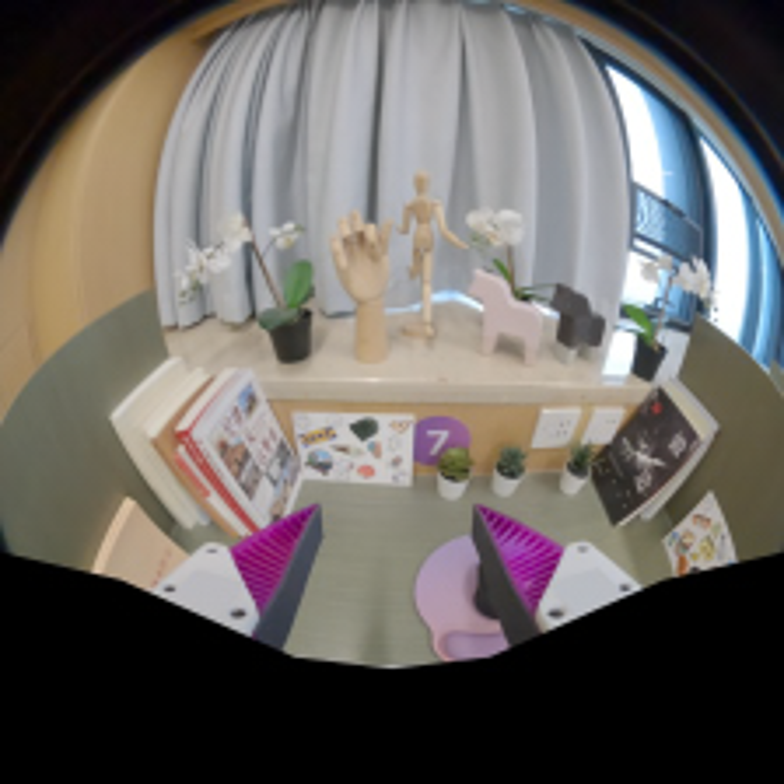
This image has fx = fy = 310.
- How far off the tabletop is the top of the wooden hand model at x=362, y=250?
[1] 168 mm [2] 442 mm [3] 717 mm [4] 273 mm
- [2]
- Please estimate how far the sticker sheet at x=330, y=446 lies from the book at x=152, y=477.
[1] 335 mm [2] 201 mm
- [1]
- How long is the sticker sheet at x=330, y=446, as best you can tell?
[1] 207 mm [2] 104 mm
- [1]
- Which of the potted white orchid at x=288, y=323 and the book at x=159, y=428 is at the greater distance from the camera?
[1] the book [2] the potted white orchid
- [2]
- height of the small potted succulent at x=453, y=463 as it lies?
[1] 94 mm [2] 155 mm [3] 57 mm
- [1]
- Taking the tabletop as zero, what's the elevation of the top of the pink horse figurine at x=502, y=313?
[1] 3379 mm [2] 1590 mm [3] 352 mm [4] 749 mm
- [3]
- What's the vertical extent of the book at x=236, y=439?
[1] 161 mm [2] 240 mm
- [2]
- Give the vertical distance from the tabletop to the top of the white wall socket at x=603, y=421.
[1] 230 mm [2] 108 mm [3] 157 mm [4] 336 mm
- [3]
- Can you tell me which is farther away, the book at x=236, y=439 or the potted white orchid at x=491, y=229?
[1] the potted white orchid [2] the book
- [1]
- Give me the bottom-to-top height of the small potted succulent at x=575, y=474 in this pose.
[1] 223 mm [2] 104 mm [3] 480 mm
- [2]
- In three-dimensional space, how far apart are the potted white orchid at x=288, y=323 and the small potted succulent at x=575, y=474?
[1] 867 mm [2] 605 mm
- [2]
